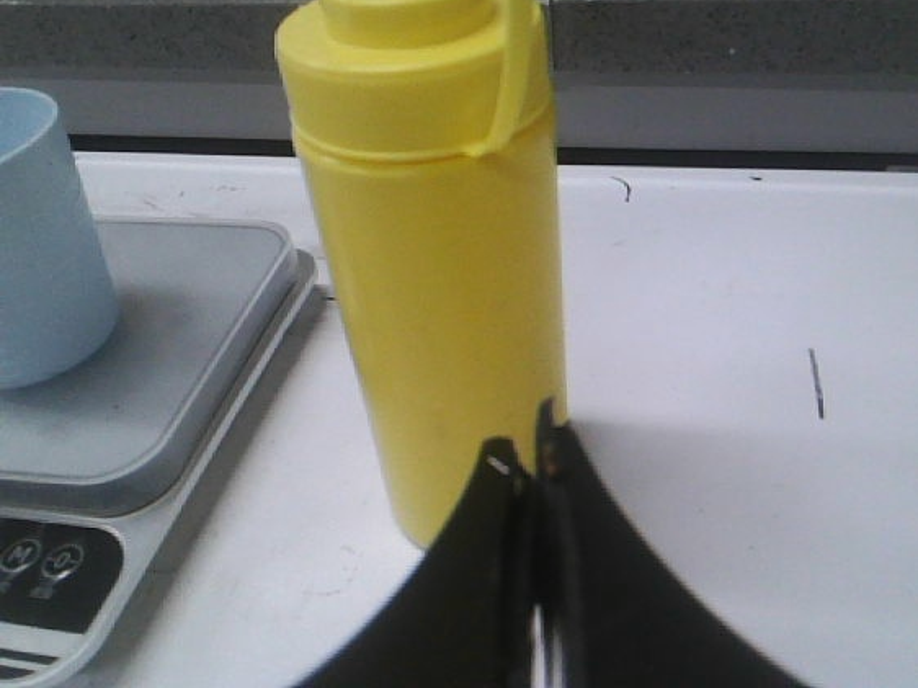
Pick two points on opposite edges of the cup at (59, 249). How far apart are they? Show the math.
True size ≈ 8.6 cm
Endpoints: (59, 115), (59, 371)
Size in the image = 371 - 115 = 256 px
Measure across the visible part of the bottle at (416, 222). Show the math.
True size ≈ 5.5 cm
Endpoints: (321, 231), (557, 209)
Size in the image = √((557 - 321)² + (231 - 209)²) = 237 px
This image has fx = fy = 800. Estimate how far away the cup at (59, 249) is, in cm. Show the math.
Depth = focal length · true size / size in the image = 800 · 8.6 / 256 = 26.9 cm
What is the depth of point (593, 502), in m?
0.091
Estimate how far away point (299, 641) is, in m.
0.238
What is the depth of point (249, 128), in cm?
48.5
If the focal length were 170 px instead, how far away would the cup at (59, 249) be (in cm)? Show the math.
Depth = focal length · true size / size in the image = 170 · 8.6 / 256 = 5.7 cm
